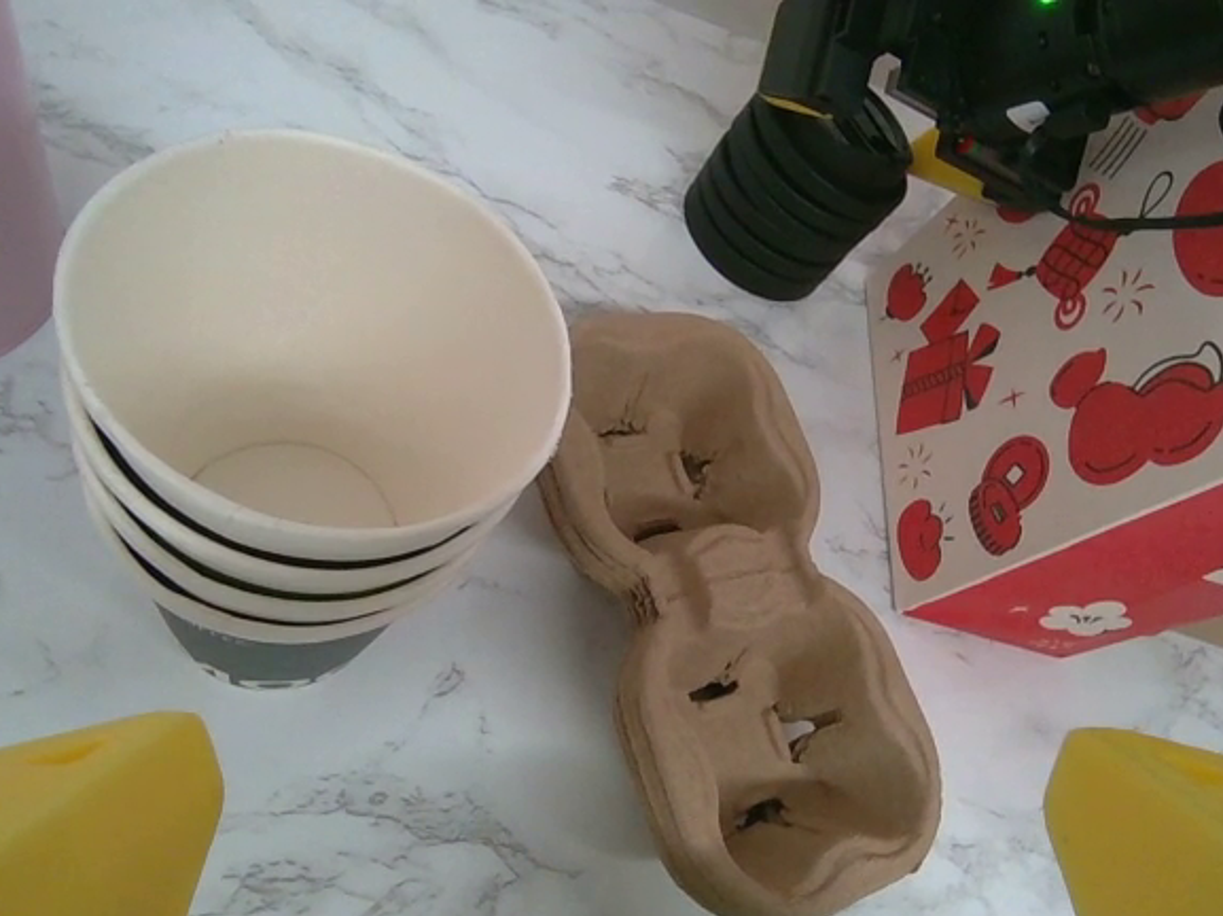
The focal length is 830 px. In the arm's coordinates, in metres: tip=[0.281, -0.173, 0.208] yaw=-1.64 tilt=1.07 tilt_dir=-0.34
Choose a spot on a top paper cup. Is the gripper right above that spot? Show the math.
Top paper cup: pixel (316, 344)
Where the gripper would land: (357, 872)
Gap right in the picture ≈ -0.044 m
Gap up in the picture ≈ 0.106 m
Picture right, in the arm's axes = (cos(yaw), sin(yaw)) = (cos(-1.64), sin(-1.64)) = (-0.069, -0.998)
Picture up, in the arm's axes = (-sin(yaw), cos(yaw)) = (0.998, -0.069)
Move = gap right × picture right + gap up × picture up = -0.044 × (-0.069, -0.998) + 0.106 × (0.998, -0.069) = (0.109, 0.037) m
Goal = tip + move = (0.281, -0.173) + (0.109, 0.037) = (0.390, -0.136) m
Length of the move = √(0.109² + 0.037²) = 0.115 m
Lined up (within 0.02 m)? 0.115 ≥ 0.02, so no
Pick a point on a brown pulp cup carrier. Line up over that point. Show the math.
Brown pulp cup carrier: pixel (778, 743)
Where the gripper would land: (357, 872)
Gap right in the picture ≈ 0.140 m
Gap up in the picture ≈ 0.049 m
Picture right, in the arm's axes = (cos(yaw), sin(yaw)) = (cos(-1.64), sin(-1.64)) = (-0.069, -0.998)
Picture up, in the arm's axes = (-sin(yaw), cos(yaw)) = (0.998, -0.069)
Move = gap right × picture right + gap up × picture up = 0.140 × (-0.069, -0.998) + 0.049 × (0.998, -0.069) = (0.039, -0.143) m
Goal = tip + move = (0.281, -0.173) + (0.039, -0.143) = (0.320, -0.316) m
Length of the move = √(0.039² + (-0.143)²) = 0.148 m
Lined up already (within 0.02 m)? 0.148 ≥ 0.02, so no
